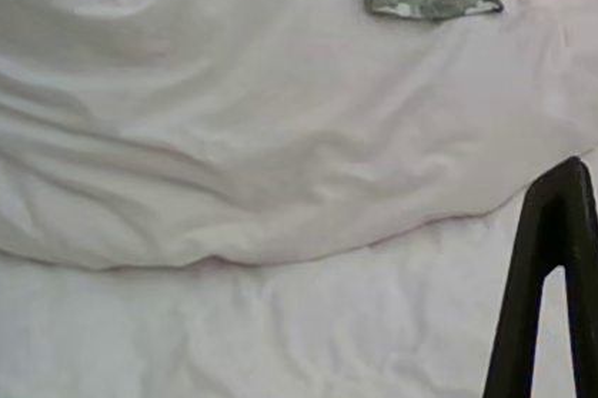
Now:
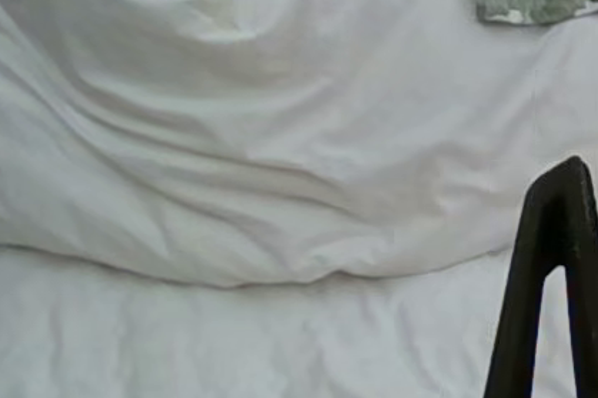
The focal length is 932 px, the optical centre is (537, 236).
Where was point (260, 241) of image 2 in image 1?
[131, 222]
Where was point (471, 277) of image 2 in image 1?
[348, 267]
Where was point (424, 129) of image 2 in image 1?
[305, 116]
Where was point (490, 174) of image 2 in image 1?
[371, 166]
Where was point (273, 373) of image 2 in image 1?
[133, 354]
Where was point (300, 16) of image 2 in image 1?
out of view
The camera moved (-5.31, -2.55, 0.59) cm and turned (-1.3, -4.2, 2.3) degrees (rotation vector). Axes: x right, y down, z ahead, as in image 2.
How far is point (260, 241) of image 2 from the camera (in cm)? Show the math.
Match in image 1: (131, 222)
Lens distortion: small
Without the rotation = (131, 222) rotated by (1.3, 4.2, -2.3) degrees = (209, 216)
Disparity in x = 209 - 260 = -51 px
Pixels from centre = 209 - 537 = -328 px
Depth = (focal length * move right - pixels from centre * move ahead) / disparity = (932 * (-5.31) - (-328) * 0.59) / (-51) = (-4948.92 - (-193.52)) / (-51) = -4755.4 / (-51) = 93.2 cm
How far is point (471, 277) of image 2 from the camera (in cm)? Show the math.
Match in image 1: (348, 267)
Lens distortion: small
Without the rotation = (348, 267) rotated by (1.3, 4.2, -2.3) degrees = (419, 252)
Disparity in x = 419 - 471 = -52 px
Pixels from centre = 419 - 537 = -118 px
Depth = (focal length * move right - pixels from centre * move ahead) / disparity = (932 * (-5.31) - (-118) * 0.59) / (-52) = (-4948.92 - (-69.62)) / (-52) = -4879.3 / (-52) = 93.8 cm
